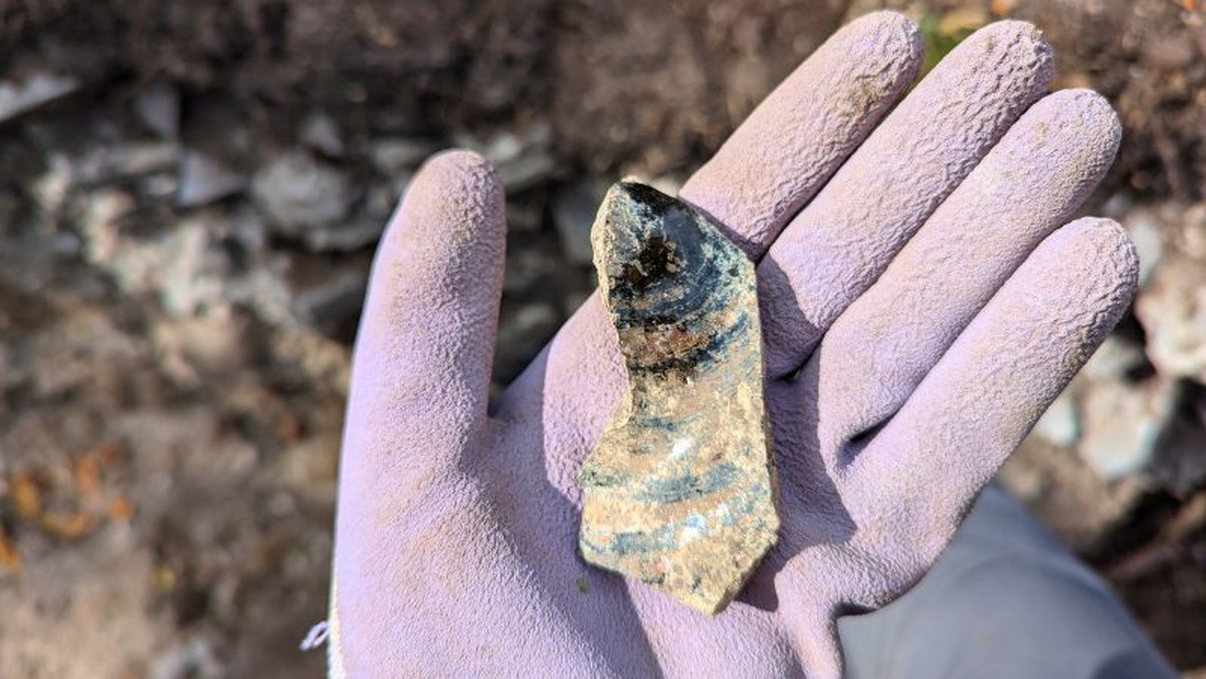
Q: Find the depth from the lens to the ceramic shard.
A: About 252 millimeters
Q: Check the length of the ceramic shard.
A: About 82 millimeters
